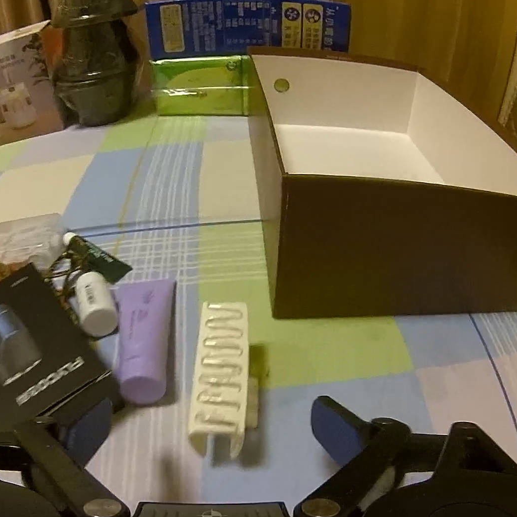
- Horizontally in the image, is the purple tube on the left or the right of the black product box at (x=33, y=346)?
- Right
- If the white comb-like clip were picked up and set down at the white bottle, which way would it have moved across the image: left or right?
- Left
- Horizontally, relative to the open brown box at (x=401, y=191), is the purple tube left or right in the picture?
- Left
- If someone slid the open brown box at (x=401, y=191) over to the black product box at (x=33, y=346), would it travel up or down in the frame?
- Down
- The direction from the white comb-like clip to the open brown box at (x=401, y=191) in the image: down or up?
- Up
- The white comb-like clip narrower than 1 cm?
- No
